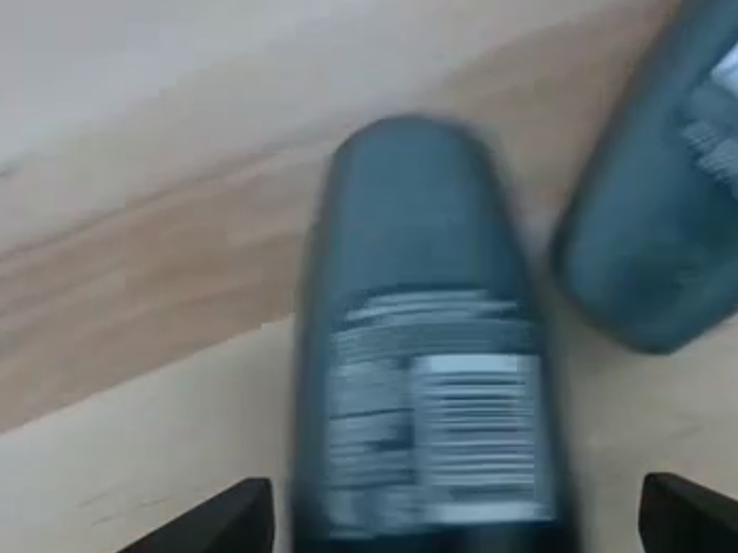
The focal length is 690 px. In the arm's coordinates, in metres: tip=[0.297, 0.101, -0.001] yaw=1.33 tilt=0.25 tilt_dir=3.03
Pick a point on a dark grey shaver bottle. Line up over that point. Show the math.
Dark grey shaver bottle: pixel (432, 511)
Where the gripper would land: (465, 492)
Offset right in the image ≈ -0.006 m
Offset up in the image ≈ 0.003 m
Image right, in the arm's axes = (cos(yaw), sin(yaw)) = (cos(1.33), sin(1.33)) = (0.238, 0.971)
Image up, in the arm's axes = (-sin(yaw), cos(yaw)) = (-0.971, 0.238)
Move = offset right · image right + offset up · image up = -0.006 · (0.238, 0.971) + 0.003 · (-0.971, 0.238) = (-0.004, -0.005) m
Target = tip + move = (0.297, 0.101) + (-0.004, -0.005) = (0.293, 0.096) m
Length of the move = √((-0.004)² + (-0.005)²) = 0.006 m
Lined up to begin with (within 0.02 m)? 0.006 < 0.02, so yes
